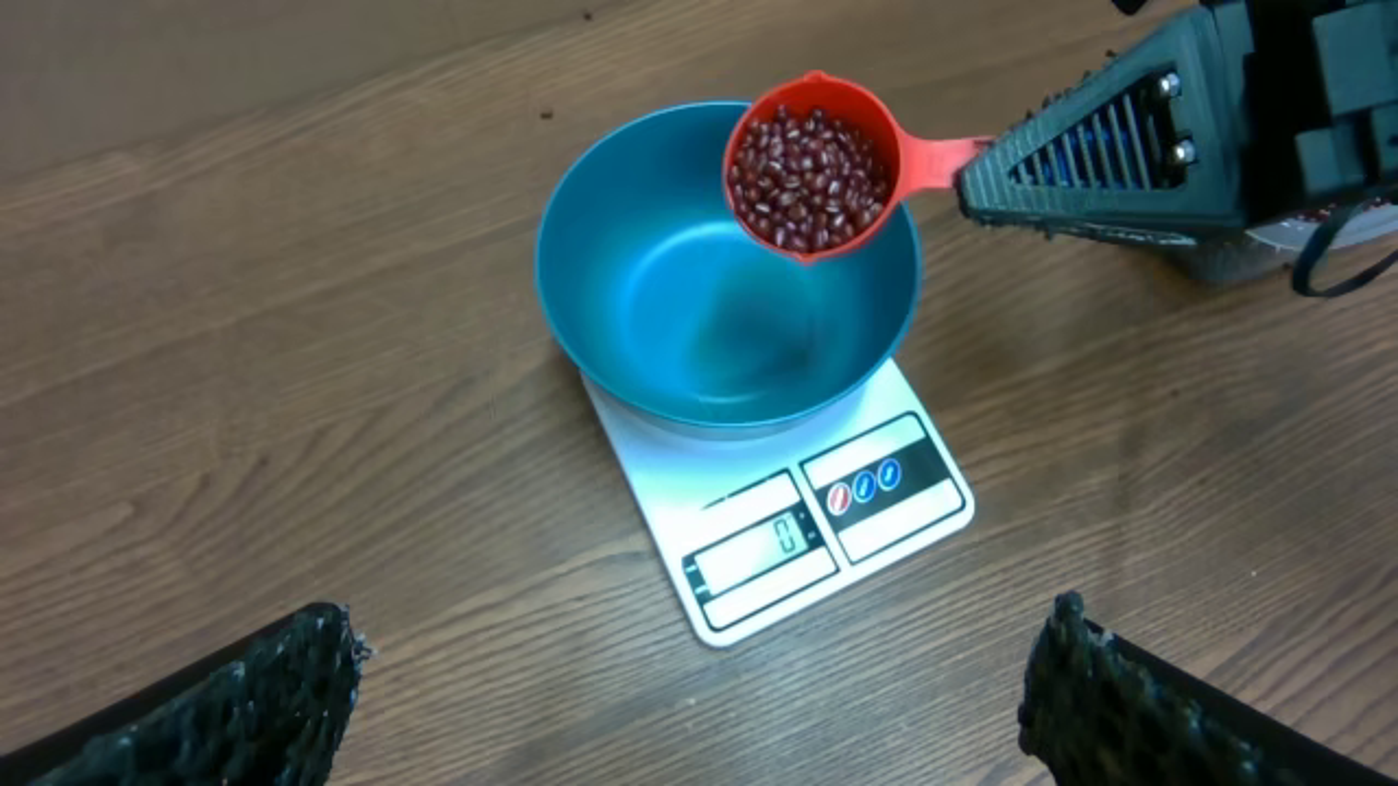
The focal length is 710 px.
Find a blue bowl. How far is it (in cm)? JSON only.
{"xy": [726, 337], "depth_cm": 36.9}
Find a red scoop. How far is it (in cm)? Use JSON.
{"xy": [925, 162], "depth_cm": 24.0}
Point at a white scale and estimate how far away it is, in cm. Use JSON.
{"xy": [783, 511], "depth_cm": 34.5}
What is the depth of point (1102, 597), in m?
0.35
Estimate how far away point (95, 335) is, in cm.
40.8
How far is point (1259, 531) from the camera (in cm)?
36.0
